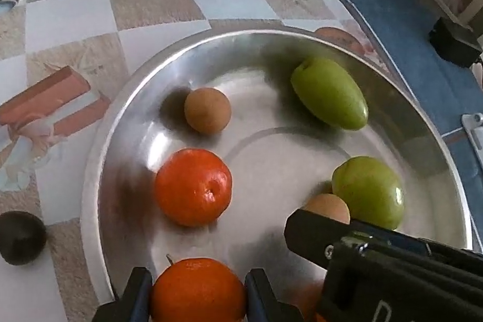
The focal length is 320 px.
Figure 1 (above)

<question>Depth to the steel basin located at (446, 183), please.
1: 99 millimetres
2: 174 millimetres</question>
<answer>2</answer>
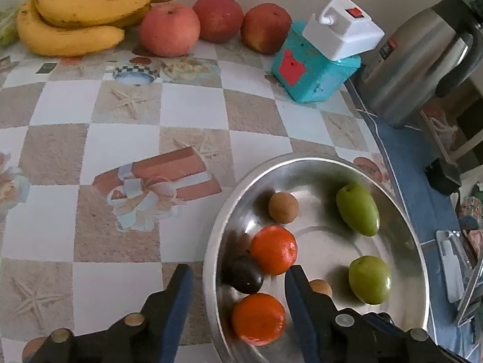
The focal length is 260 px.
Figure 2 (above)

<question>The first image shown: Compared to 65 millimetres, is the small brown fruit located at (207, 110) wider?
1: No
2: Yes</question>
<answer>1</answer>
